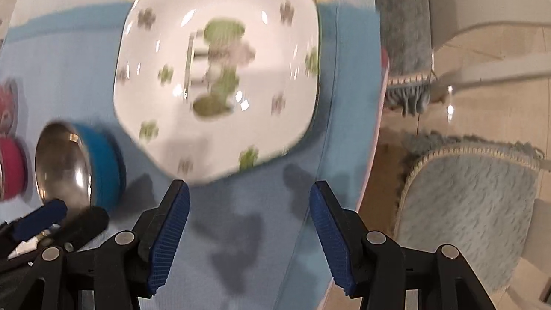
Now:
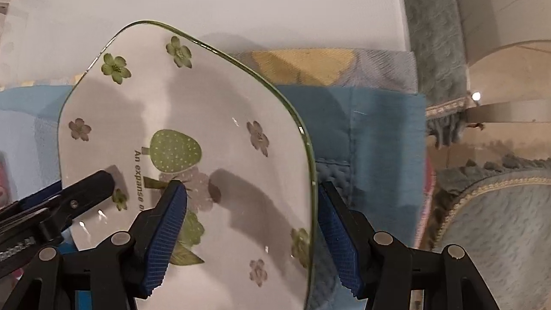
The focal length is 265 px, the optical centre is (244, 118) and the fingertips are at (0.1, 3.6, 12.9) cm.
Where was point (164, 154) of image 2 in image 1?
[216, 33]
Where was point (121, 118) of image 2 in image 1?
[183, 10]
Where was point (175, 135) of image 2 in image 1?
[227, 20]
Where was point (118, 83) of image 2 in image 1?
out of view
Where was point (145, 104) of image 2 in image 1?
[206, 2]
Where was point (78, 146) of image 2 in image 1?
[137, 32]
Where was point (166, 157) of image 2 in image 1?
[217, 35]
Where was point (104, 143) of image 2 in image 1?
[163, 30]
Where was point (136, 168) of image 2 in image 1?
[189, 45]
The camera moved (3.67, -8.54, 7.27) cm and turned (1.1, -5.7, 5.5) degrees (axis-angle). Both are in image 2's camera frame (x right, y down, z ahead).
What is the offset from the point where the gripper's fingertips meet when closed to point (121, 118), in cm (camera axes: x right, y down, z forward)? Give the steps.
Same point in image 1: (183, 10)
Lens distortion: too large to triangulate
Depth by eye ≈ 14.5 cm
Right of the camera ≈ -7.3 cm
Down from the camera ≈ 0.0 cm
From the fingertips = (right, down, depth) - fingertips = (-7.3, 0.0, 14.5) - (0.1, 3.6, 12.9) = (-7.4, -3.6, 1.6) cm
Between the fingers? no
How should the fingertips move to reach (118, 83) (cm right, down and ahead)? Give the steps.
Same point in image 1: out of view, so can't triangulate
Depth by eye ≈ 14.0 cm
Right of the camera ≈ -7.3 cm
Down from the camera ≈ -2.0 cm
From the fingertips = (right, down, depth) - fingertips = (-7.3, -2.0, 14.0) - (0.1, 3.6, 12.9) = (-7.4, -5.6, 1.1) cm
Between the fingers? no
